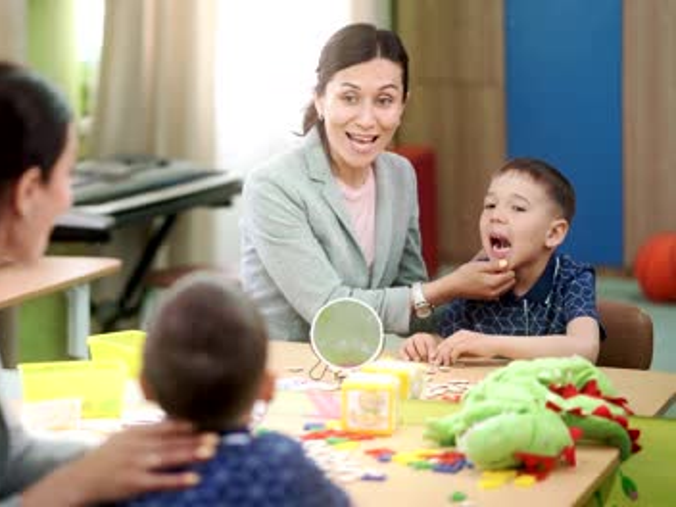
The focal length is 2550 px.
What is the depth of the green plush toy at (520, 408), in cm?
362.2
